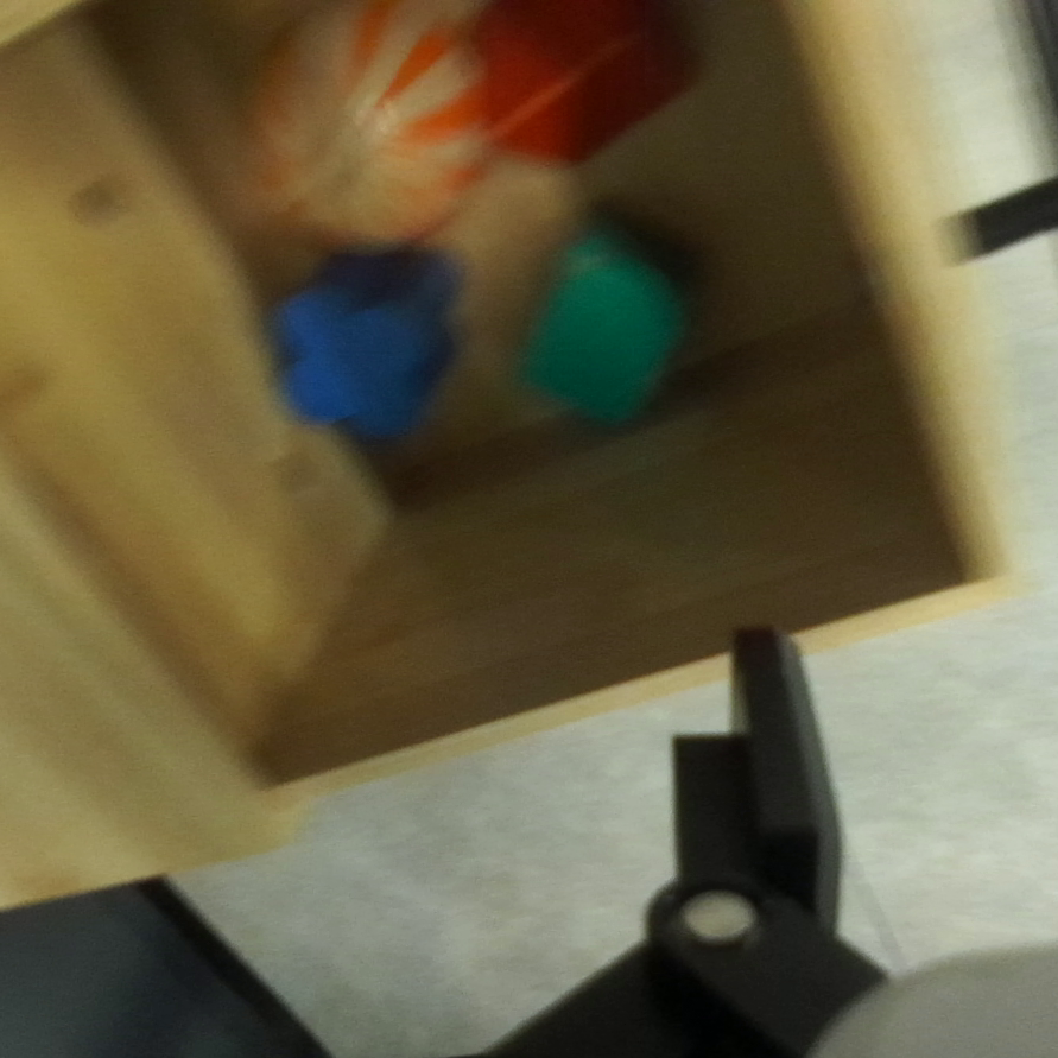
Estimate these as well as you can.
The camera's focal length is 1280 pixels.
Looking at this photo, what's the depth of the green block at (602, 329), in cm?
approx. 32.5cm

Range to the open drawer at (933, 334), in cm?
approx. 20.2cm

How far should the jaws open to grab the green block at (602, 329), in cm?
approx. 3.5cm

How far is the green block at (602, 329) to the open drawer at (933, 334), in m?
approx. 0.141m

